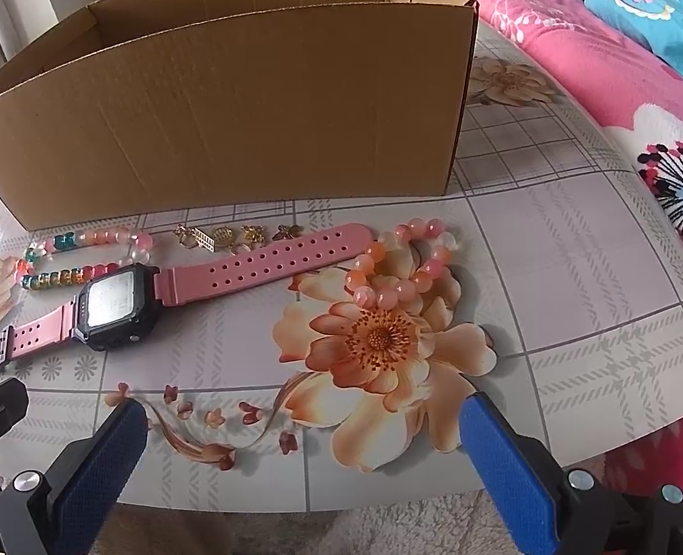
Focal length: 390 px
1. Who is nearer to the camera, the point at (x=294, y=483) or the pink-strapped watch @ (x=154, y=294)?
The point at (x=294, y=483).
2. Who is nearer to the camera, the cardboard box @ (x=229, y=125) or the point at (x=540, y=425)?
The point at (x=540, y=425).
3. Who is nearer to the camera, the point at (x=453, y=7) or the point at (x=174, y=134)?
The point at (x=453, y=7).
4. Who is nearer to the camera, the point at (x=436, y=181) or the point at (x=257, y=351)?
The point at (x=257, y=351).
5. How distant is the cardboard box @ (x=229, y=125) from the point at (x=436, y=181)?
11.3 centimeters.
